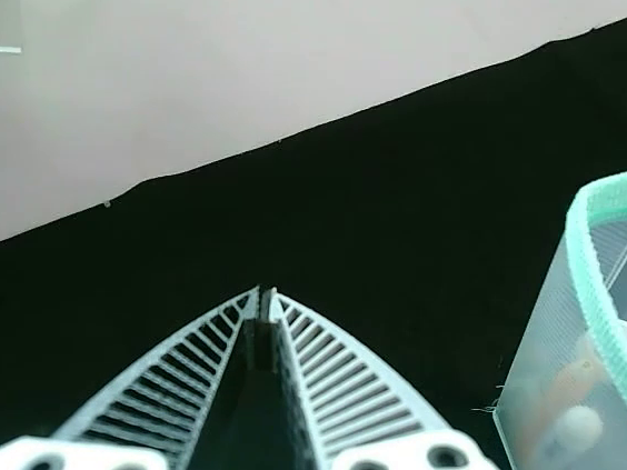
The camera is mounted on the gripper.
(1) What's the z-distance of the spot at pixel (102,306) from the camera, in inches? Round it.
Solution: 15 in
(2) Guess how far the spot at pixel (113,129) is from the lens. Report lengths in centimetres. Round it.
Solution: 45 cm
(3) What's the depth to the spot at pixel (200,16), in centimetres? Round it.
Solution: 40 cm
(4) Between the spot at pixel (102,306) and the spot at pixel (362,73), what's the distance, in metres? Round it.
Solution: 0.30 m
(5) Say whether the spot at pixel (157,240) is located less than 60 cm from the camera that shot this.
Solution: yes
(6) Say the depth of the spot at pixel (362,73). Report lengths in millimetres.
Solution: 464 mm
